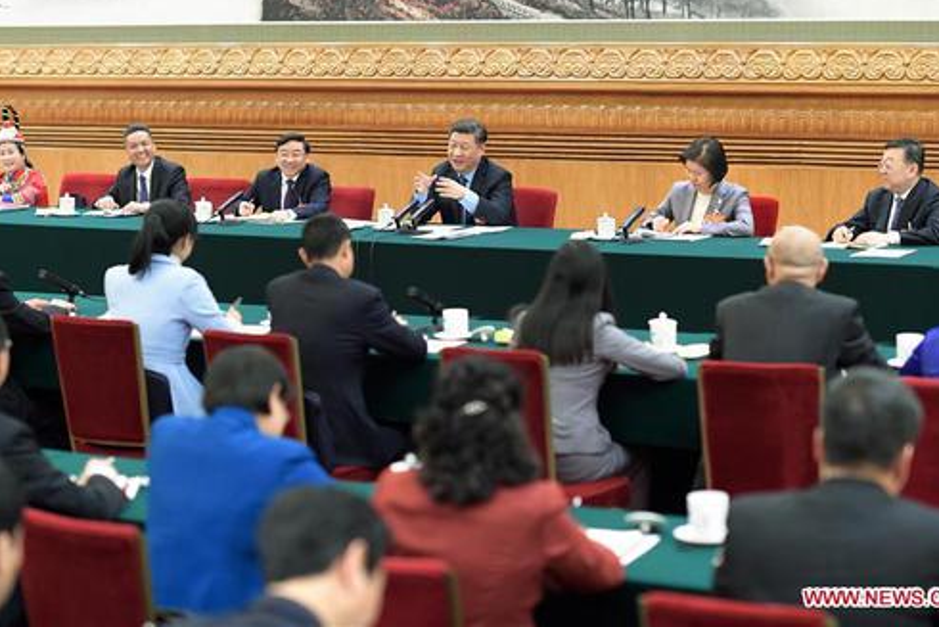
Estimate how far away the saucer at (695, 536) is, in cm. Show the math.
Edges: (672, 531), (724, 540)
Actual size parallel to the image plane: about 12.2 cm
Size in the image = sqrt((724 - 672)^2 + (540 - 531)^2) = 53 px
Focal length: about 2450 px
Depth = focal length * actual size / size in the image = 2450 * 12.2 / 53 = 564.0 cm
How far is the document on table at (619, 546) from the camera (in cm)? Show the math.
Edges: (586, 534), (660, 538)
Actual size parallel to the image plane: about 17.3 cm
Size in the image = sqrt((660 - 586)^2 + (538 - 534)^2) = 74 px
Depth = focal length * actual size / size in the image = 2450 * 17.3 / 74 = 572.8 cm
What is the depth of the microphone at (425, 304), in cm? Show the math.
Edges: (407, 286), (441, 329)
Actual size parallel to the image plane: about 20.7 cm
Size in the image = sqrt((441 - 407)^2 + (329 - 286)^2) = 55 px
Depth = focal length * actual size / size in the image = 2450 * 20.7 / 55 = 922.1 cm
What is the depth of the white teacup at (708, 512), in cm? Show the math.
Edges: (708, 489), (708, 541)
Actual size parallel to the image plane: about 12.1 cm
Size in the image = 541 - 489 = 52 px
Depth = focal length * actual size / size in the image = 2450 * 12.1 / 52 = 570.1 cm
